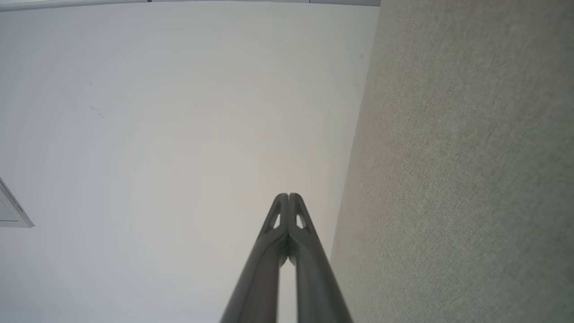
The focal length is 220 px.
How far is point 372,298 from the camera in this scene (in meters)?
0.29

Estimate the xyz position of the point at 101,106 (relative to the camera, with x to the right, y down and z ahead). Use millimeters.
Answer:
(-432, -127, 509)

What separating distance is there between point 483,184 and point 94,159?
72.8 cm

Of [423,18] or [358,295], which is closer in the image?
[423,18]

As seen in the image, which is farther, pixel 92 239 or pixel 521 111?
pixel 92 239

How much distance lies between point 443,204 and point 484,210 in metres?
0.03

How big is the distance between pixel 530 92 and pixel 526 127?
18 mm

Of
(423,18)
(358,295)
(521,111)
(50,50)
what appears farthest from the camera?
(50,50)

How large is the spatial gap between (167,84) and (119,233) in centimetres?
44.1

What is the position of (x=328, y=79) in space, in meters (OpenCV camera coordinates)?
(0.100, -0.191, 0.518)

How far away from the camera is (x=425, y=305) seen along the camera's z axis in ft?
0.61

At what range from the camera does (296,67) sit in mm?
507

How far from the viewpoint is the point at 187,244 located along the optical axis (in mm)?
640

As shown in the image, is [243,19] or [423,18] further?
[243,19]

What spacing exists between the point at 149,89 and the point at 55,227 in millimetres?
483

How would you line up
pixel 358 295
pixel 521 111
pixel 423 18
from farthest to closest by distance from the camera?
pixel 358 295
pixel 423 18
pixel 521 111

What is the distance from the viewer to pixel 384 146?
26.0cm

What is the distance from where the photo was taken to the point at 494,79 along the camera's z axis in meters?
0.13

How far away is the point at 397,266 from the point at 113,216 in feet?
2.27

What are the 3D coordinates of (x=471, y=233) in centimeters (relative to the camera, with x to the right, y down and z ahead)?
(12.3, 4.8, 14.3)

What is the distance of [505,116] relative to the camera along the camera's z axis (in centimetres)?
12.1

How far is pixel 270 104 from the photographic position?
527 mm

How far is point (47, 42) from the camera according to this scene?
45.6cm
